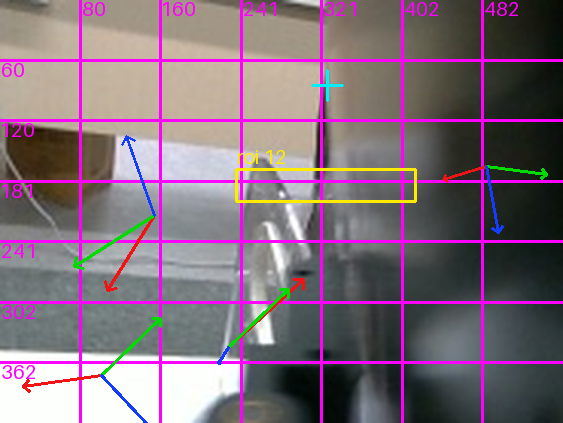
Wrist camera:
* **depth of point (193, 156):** 235cm
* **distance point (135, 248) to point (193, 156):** 68cm
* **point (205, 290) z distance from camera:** 162cm
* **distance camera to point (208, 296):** 160cm
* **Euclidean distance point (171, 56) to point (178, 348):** 62cm
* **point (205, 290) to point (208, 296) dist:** 2cm
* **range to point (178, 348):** 140cm
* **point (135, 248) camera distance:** 174cm
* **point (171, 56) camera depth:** 144cm
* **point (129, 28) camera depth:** 140cm
